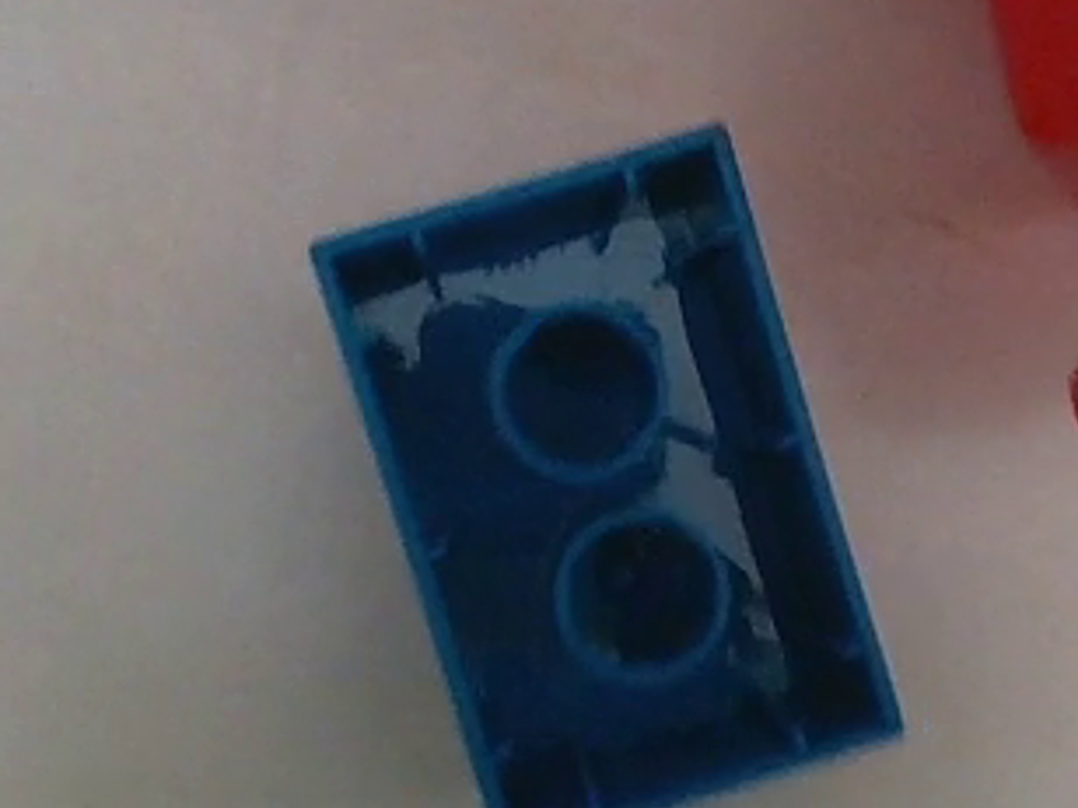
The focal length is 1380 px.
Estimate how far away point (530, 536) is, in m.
0.113
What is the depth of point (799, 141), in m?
0.124
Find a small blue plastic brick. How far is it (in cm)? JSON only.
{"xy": [565, 344], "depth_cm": 10.6}
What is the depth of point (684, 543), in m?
0.108
